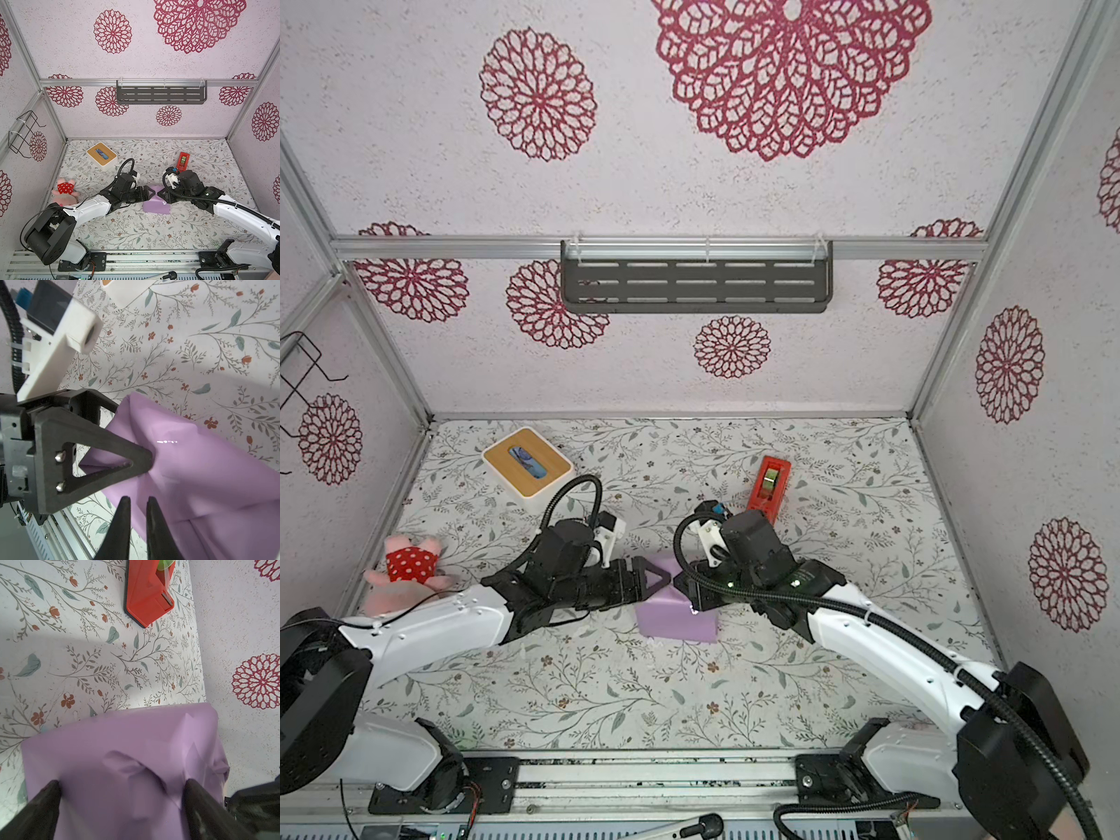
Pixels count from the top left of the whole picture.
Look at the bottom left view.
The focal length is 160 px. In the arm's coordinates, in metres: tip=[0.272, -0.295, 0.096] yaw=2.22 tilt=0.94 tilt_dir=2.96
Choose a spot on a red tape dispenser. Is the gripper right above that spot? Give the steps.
Red tape dispenser: pixel (145, 591)
Where the gripper would land: (126, 787)
Gap right in the picture ≈ 0.112 m
Gap up in the picture ≈ 0.221 m
Picture right, in the arm's axes = (cos(yaw), sin(yaw)) = (cos(2.22), sin(2.22)) = (-0.605, 0.797)
Picture up, in the arm's axes = (-sin(yaw), cos(yaw)) = (-0.797, -0.605)
Move = gap right · picture right + gap up · picture up = 0.112 · (-0.605, 0.797) + 0.221 · (-0.797, -0.605) = (-0.244, -0.044) m
New position = tip + move = (0.272, -0.295) + (-0.244, -0.044) = (0.028, -0.339) m
Distance to move = √((-0.244)² + (-0.044)²) = 0.248 m
Lined up (within 0.02 m)? 0.248 ≥ 0.02, so no
